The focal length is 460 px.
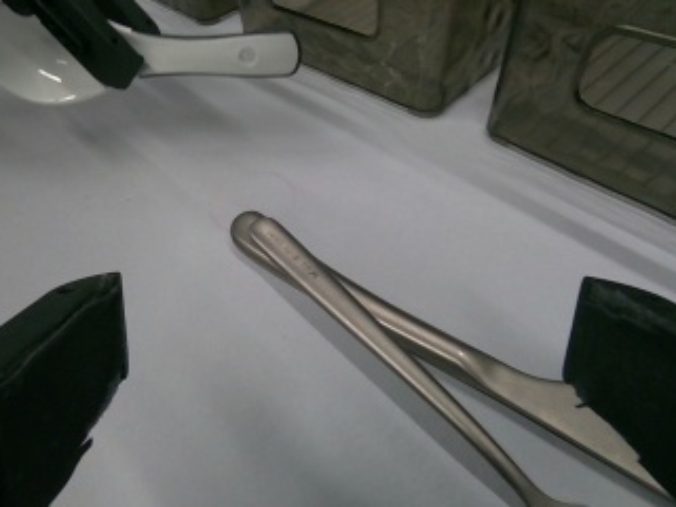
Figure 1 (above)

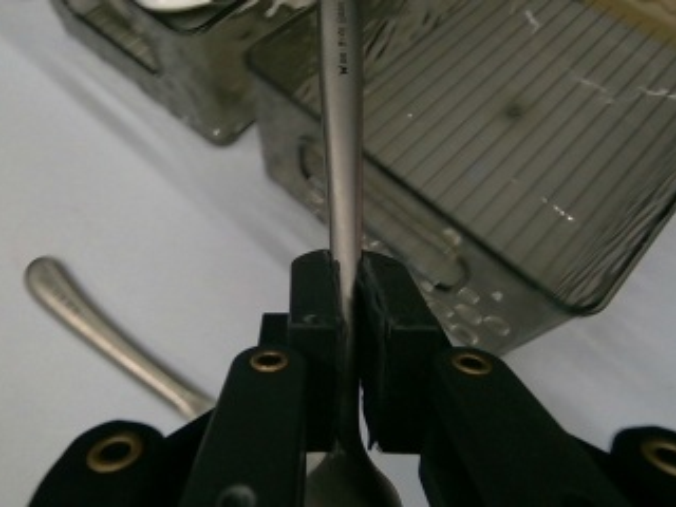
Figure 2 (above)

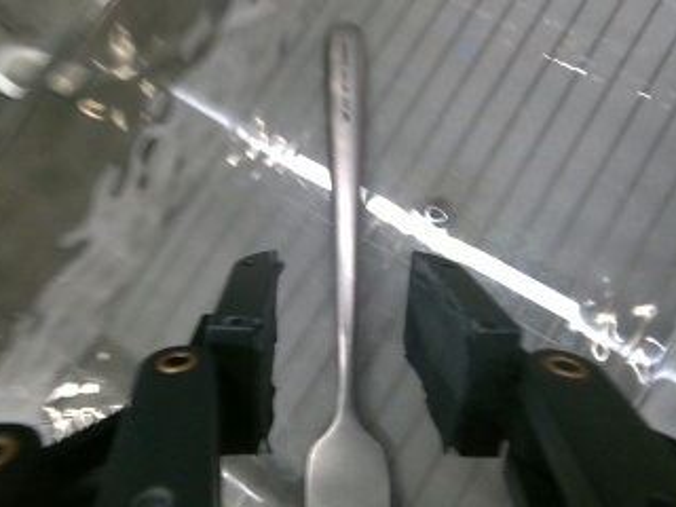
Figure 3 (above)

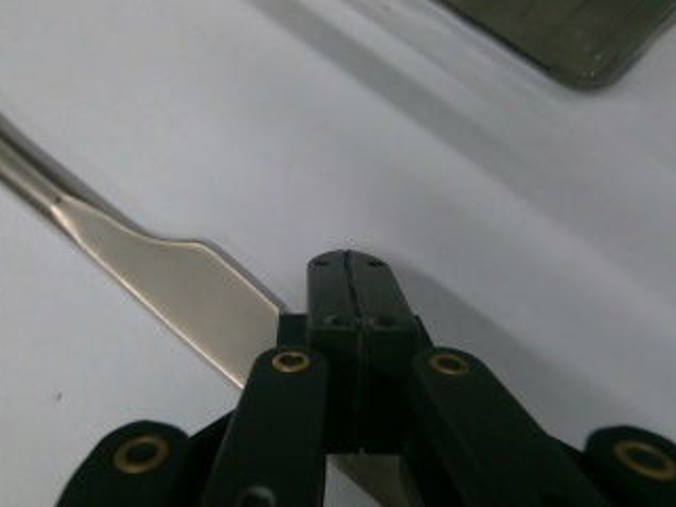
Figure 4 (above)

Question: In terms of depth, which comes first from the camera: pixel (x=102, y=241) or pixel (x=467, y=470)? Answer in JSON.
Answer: {"result": "pixel (x=467, y=470)"}

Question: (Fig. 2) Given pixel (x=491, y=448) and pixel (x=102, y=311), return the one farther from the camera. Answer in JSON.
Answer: {"result": "pixel (x=102, y=311)"}

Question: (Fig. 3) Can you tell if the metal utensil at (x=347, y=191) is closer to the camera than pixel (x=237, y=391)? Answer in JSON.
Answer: {"result": false}

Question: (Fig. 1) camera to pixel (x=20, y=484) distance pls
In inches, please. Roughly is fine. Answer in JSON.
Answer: {"result_in": 2}

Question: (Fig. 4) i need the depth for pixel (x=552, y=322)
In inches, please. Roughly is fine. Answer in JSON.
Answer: {"result_in": 4}

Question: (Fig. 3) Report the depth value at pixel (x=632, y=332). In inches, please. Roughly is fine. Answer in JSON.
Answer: {"result_in": 6}

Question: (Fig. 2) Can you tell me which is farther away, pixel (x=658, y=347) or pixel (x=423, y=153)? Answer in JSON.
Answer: {"result": "pixel (x=423, y=153)"}

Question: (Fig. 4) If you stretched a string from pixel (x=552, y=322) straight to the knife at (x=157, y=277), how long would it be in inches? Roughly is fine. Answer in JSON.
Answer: {"result_in": 4}

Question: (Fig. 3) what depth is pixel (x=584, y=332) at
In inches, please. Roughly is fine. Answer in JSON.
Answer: {"result_in": 6}

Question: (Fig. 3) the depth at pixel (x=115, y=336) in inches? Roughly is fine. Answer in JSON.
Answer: {"result_in": 6}

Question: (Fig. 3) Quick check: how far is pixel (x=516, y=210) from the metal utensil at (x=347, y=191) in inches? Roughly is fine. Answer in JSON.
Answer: {"result_in": 2}

